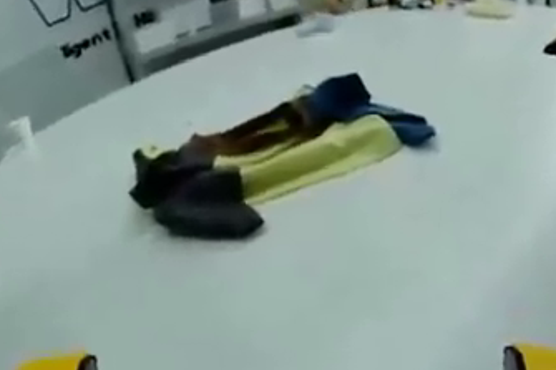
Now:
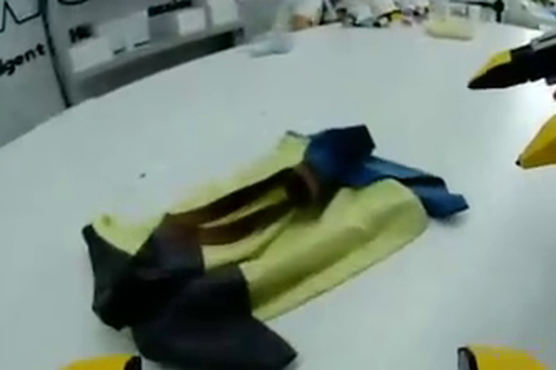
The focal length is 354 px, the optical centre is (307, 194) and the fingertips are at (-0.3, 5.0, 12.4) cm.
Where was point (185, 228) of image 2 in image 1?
[207, 143]
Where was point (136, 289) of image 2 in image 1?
[159, 176]
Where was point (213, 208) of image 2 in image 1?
[232, 133]
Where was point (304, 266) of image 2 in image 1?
[288, 170]
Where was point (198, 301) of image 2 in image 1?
[200, 183]
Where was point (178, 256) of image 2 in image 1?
[194, 157]
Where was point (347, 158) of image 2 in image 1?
[341, 100]
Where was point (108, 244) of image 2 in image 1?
[148, 158]
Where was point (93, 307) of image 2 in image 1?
[130, 193]
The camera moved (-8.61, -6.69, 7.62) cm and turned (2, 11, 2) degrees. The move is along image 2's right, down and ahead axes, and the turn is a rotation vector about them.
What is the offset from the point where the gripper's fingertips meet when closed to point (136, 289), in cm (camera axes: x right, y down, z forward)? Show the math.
Match in image 1: (159, 176)
Lens distortion: too large to triangulate
Estimated depth ≈ 21.6 cm
Right of the camera ≈ -11.7 cm
Down from the camera ≈ 6.5 cm
Offset = (right, down, depth) - fingertips = (-11.7, 6.5, 21.6) - (-0.3, 5.0, 12.4) = (-11.4, 1.5, 9.2) cm
If I closed now, would that point be between the fingertips? no
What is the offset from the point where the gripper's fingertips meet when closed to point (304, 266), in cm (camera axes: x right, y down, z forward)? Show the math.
Match in image 1: (288, 170)
Lens distortion: small
With the camera's turn undone = (288, 170) rotated by (-2, -11, -2) degrees = (218, 184)
Disparity in x = 218 - 304 = -86 px
Pixels from centre = 218 - 307 = -89 px
Depth = (focal length × move right - pixels from centre × move ahead) / disparity = (354 × (-8.61) - (-89) × 7.62) / (-86) = (-3047.94 - (-678.18)) / (-86) = -2369.76 / (-86) = 27.6 cm
Right of the camera = (x - centre x) × depth / focal length = (304 - 307) × 27.6 / 354 = -0.2 cm
Down from the camera = (y - centre y) × depth / focal length = (266 - 194) × 27.6 / 354 = 5.6 cm
Offset = (right, down, depth) - fingertips = (-0.2, 5.6, 27.6) - (-0.3, 5.0, 12.4) = (0.1, 0.6, 15.2) cm
If I closed now, would that point be between the fingertips? no
